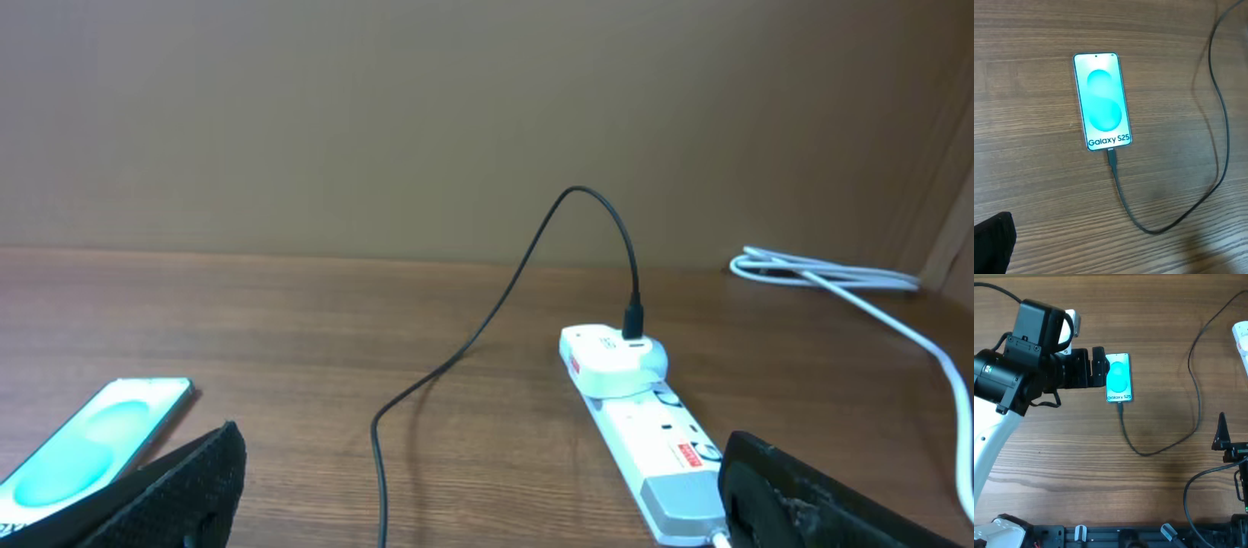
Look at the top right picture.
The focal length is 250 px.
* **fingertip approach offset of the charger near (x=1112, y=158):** 25.5 centimeters
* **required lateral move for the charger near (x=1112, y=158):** Left
